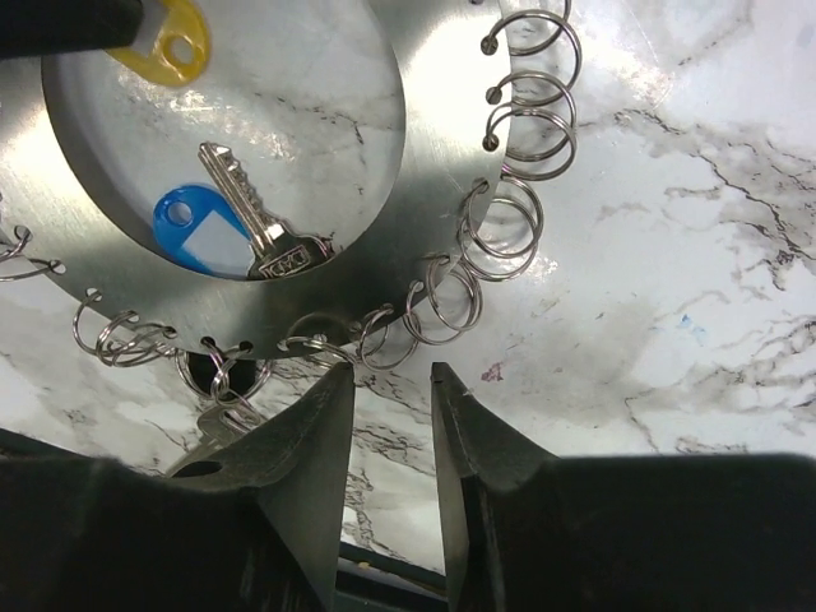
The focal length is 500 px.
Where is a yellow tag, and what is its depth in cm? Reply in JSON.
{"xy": [182, 31], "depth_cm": 11.9}
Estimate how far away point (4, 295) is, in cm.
15.7
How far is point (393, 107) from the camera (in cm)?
13.0
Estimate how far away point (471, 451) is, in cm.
8.1
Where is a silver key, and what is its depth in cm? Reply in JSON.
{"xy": [284, 254], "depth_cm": 14.7}
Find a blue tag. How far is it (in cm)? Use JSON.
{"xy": [196, 228], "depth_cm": 14.4}
